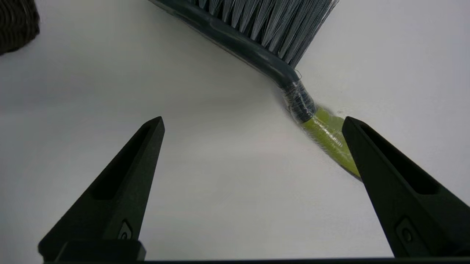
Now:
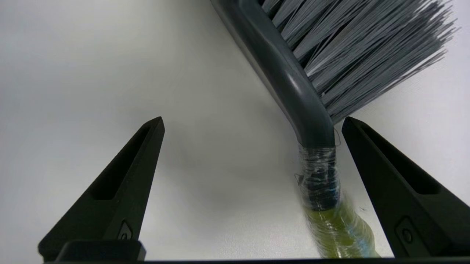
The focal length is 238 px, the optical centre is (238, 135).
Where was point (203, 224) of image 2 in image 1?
[244, 167]
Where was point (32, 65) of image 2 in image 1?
[93, 115]
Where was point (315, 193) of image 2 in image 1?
[299, 112]
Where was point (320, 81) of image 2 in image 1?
[273, 46]
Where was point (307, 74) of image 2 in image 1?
[264, 45]
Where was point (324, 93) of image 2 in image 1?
[278, 52]
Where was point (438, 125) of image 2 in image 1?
[364, 37]
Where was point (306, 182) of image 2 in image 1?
[292, 108]
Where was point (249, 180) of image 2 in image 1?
[261, 126]
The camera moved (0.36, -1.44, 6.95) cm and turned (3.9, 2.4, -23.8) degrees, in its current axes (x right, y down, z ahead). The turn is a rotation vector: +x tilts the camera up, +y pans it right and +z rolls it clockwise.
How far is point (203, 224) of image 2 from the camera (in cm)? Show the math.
Match in image 1: (244, 167)
Lens distortion: small
Without the rotation = (244, 167) rotated by (-3.9, -2.4, 23.8) degrees = (217, 181)
Disparity in y = 181 - 224 = -43 px
Pixels from centre = 181 - 135 = 46 px
Depth = (focal length · move down - pixels from centre · move ahead) / disparity = (238 · (-1.44) - 46 · 6.95) / (-43) = (-342.72 - 319.7) / (-43) = -662.42 / (-43) = 15.4 cm
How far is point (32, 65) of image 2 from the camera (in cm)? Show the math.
Match in image 1: (93, 115)
Lens distortion: small
Without the rotation = (93, 115) rotated by (-3.9, -2.4, 23.8) degrees = (99, 71)
Disparity in x = 99 - 32 = 67 px
Pixels from centre = 99 - 238 = -139 px
Depth = (focal length · move right - pixels from centre · move ahead) / disparity = (238 · 0.36 - (-139) · 6.95) / 67 = (85.68 - (-966.05)) / 67 = 1051.73 / 67 = 15.7 cm
